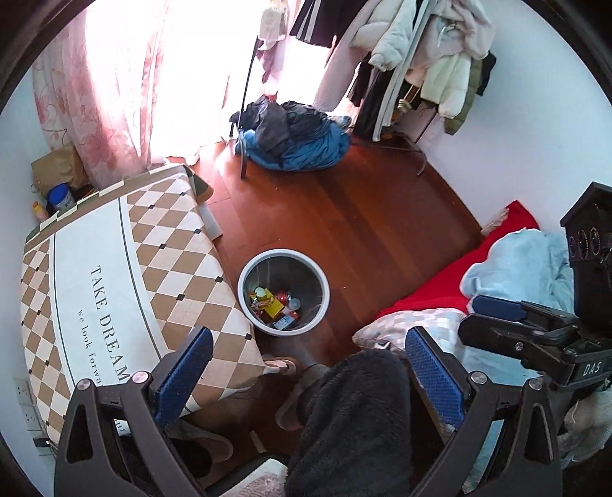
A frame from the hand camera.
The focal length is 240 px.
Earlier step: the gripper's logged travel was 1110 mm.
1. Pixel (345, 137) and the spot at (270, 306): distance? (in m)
About 1.000 metres.
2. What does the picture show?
A high view of a lived-in room with a covered table, a round bin on the floor, hanging clothes and black gripper jaws in the foreground.
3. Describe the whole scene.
Bright light comes through pink patterned curtains beside a rack of clothes, with a pile of dark and blue fabric below it. A table with a diamond-patterned cover is on the left, and red, white and light blue bedding is on the right. A round bin with some colourful items inside stands between them, and a person's dark-clothed leg and the black grippers are in front.
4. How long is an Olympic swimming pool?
An Olympic swimming pool is 50 metres long.
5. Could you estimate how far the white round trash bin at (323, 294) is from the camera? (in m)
About 0.653 metres.
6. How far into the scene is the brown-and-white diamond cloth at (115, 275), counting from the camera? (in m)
About 0.354 metres.
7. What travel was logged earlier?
1110 mm
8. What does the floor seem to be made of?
The floor seems to be made of reddish-brown wood or a wood-look laminate.
